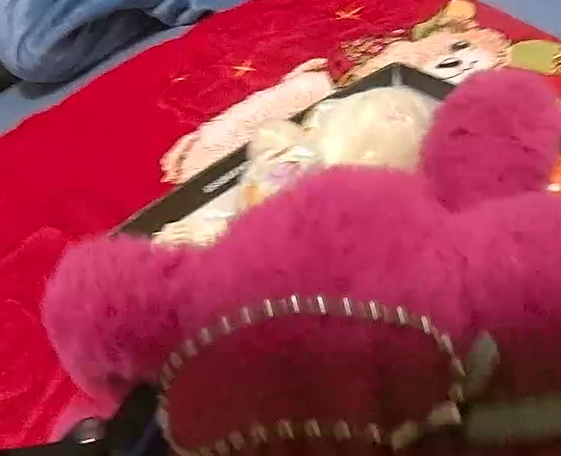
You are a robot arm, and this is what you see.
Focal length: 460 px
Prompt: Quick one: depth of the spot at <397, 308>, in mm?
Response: 54 millimeters

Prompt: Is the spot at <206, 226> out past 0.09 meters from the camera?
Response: yes

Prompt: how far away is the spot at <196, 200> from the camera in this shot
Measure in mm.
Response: 225 millimeters

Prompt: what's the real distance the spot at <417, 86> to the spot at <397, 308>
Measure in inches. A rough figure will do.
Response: 8 inches

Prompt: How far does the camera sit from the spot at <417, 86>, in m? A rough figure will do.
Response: 0.23 meters

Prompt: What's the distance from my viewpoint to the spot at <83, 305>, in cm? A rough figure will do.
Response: 7 centimeters

